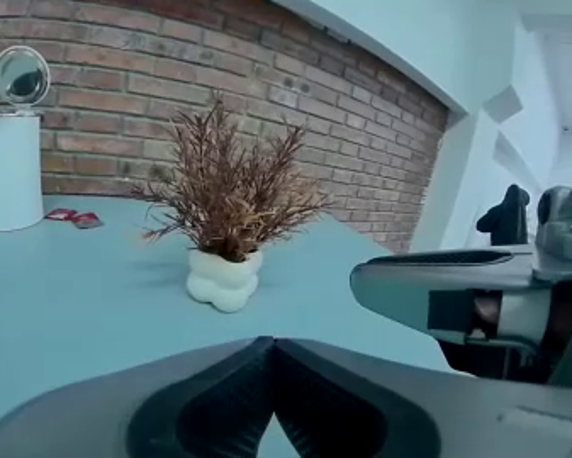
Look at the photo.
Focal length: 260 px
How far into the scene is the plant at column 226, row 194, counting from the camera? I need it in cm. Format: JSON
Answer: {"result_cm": 25}
